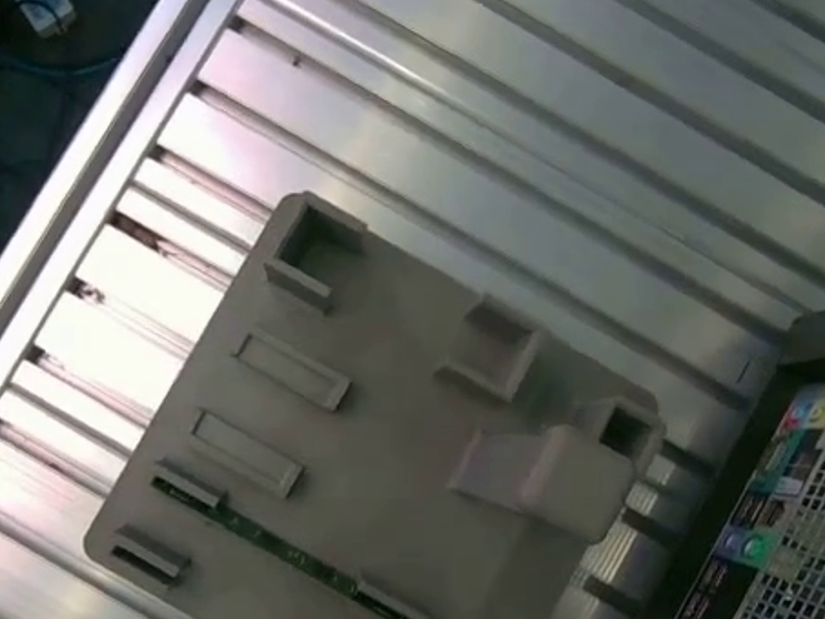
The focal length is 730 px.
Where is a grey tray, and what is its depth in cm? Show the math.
Location: (383, 408)
Edges: (184, 366), (565, 587)
Size in pixels = √((565 − 184)² + (587 − 366)²) = 440 px
True size ≈ 21.7 cm
Depth = focal length × true size / size in pixels = 730 × 21.7 / 440 = 36.0 cm
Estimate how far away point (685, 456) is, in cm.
36.6
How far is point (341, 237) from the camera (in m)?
0.343
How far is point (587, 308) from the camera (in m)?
0.369
